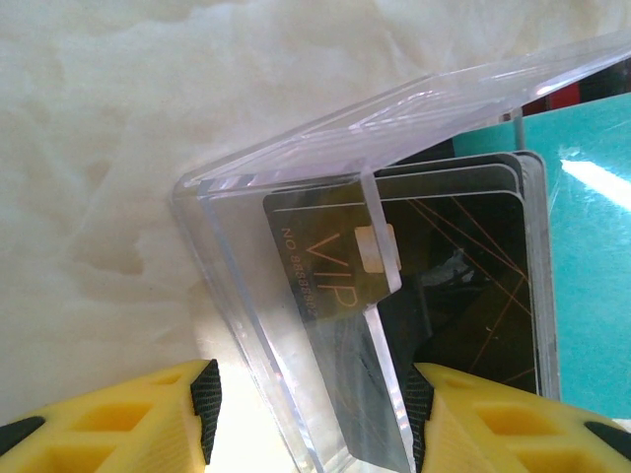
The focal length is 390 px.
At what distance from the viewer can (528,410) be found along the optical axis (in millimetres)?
69

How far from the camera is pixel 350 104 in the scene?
0.112 metres

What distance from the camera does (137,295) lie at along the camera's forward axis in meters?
0.087

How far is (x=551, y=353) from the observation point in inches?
2.86

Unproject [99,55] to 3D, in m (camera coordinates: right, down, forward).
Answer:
(-0.041, -0.036, 0.076)

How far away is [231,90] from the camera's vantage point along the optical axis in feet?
0.301

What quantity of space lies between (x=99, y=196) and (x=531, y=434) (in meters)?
0.094

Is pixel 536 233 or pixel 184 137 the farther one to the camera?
pixel 184 137

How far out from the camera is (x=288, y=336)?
0.368ft

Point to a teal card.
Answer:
(593, 266)

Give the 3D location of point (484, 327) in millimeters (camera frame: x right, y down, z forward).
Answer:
(34, 17, 75)

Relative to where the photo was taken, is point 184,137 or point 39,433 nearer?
point 39,433

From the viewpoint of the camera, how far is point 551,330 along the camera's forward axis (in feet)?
0.233

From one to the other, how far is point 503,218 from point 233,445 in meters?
0.092

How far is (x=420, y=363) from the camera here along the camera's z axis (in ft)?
0.291

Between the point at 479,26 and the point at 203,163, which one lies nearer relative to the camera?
the point at 203,163

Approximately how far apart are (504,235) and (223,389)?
0.079 m

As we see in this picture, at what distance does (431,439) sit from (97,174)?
8.6 cm

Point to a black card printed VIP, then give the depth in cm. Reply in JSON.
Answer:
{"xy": [464, 286], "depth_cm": 7.4}
